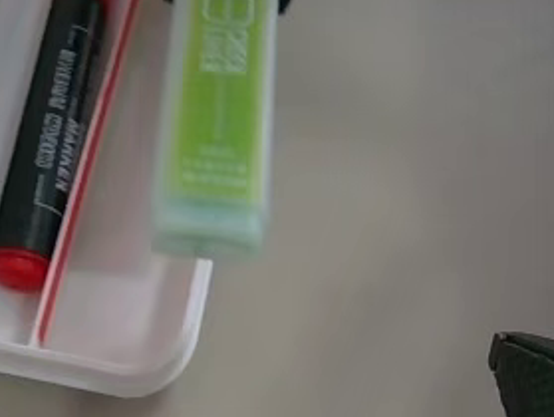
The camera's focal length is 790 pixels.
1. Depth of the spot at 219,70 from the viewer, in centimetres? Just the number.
15
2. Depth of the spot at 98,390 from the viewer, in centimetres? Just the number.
19
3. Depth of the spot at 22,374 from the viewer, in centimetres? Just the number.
19
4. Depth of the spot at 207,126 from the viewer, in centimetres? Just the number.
14
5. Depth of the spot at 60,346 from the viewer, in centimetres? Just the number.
19
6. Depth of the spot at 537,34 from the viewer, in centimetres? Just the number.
26
